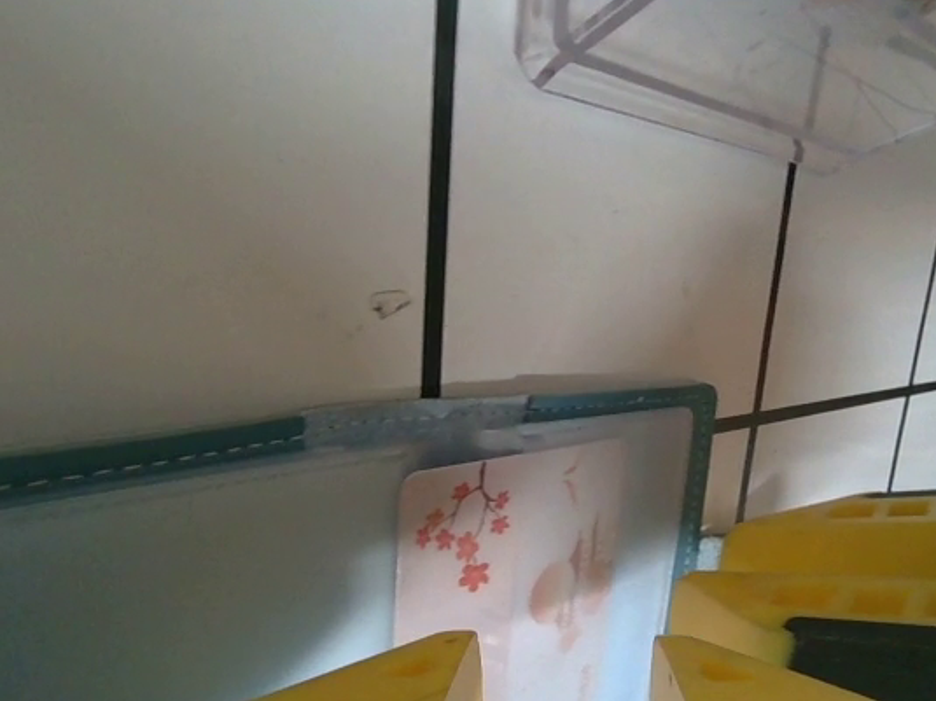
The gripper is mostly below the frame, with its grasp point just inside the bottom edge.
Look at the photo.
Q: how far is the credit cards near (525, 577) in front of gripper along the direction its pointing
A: 4.1cm
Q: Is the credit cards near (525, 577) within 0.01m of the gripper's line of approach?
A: no
